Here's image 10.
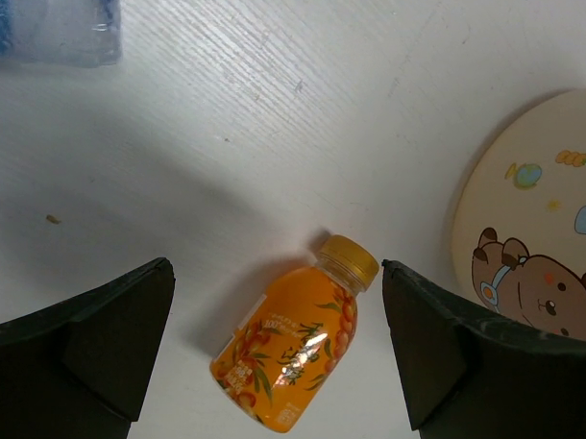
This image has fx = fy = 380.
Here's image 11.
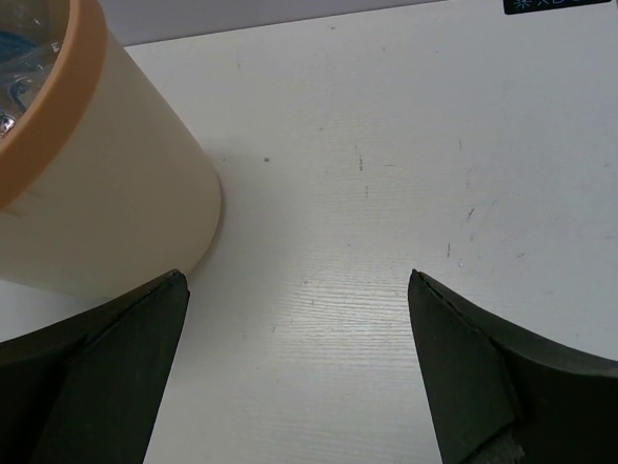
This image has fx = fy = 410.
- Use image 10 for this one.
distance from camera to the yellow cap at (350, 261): 23.5cm
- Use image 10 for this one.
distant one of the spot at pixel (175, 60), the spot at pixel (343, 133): the spot at pixel (343, 133)
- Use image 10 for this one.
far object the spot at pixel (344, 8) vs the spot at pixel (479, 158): the spot at pixel (479, 158)
